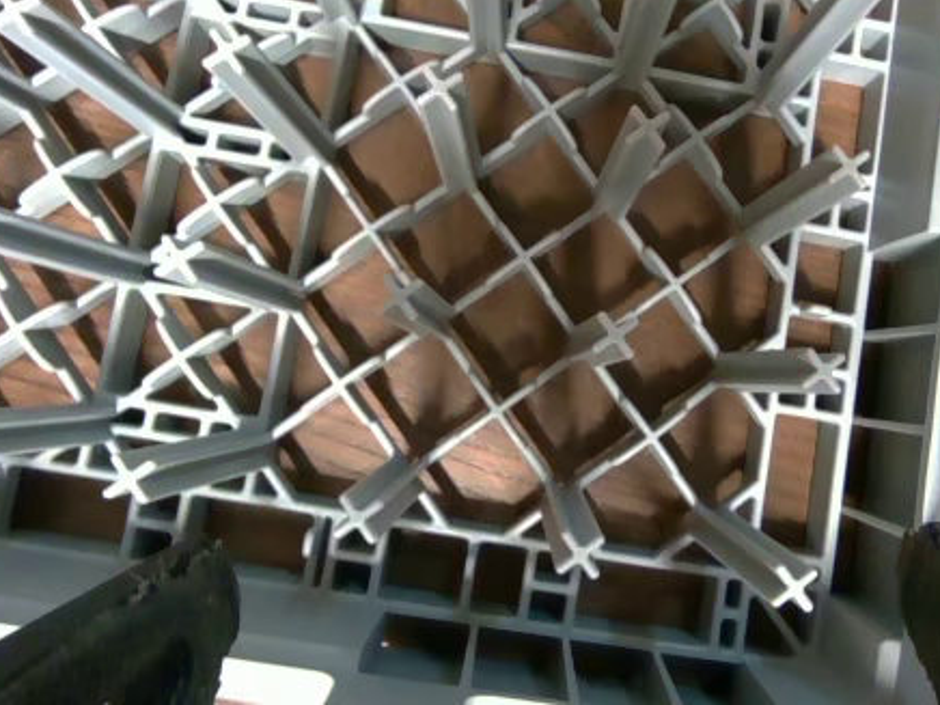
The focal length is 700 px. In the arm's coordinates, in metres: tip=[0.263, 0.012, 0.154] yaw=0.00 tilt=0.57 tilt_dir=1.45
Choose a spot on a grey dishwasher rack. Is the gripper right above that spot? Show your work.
Grey dishwasher rack: at (514, 318)
Where the gripper would land: (522, 461)
Error right in the picture ~ -0.004 m
Error up in the picture ~ 0.052 m
Picture right, in the arm's axes = (cos(yaw), sin(yaw)) = (cos(0.00), sin(0.00)) = (1.000, 0.000)
Picture up, in the arm's axes = (-sin(yaw), cos(yaw)) = (0.000, 1.000)
Move = error right * picture right + error up * picture up = -0.004 * (1.000, 0.000) + 0.052 * (0.000, 1.000) = (-0.004, 0.052) m
New position = tip + move = (0.263, 0.012) + (-0.004, 0.052) = (0.259, 0.064) m
Length of the move = sqrt((-0.004)**2 + 0.052**2) = 0.052 m
Lined up (within 0.02 m)? 0.052 >= 0.02, so no
